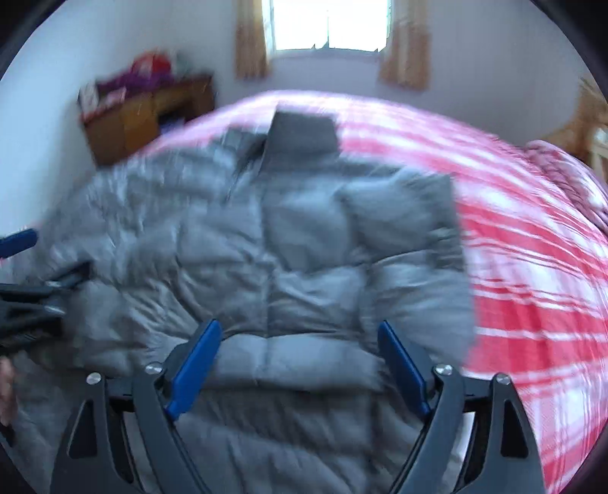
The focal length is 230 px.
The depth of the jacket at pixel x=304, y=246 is eighteen centimetres.
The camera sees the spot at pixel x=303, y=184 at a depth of twenty-five centimetres.
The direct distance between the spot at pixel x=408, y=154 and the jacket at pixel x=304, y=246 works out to forty centimetres.
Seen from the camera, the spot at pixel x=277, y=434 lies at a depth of ten centimetres.
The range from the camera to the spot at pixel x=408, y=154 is forty-two centimetres.
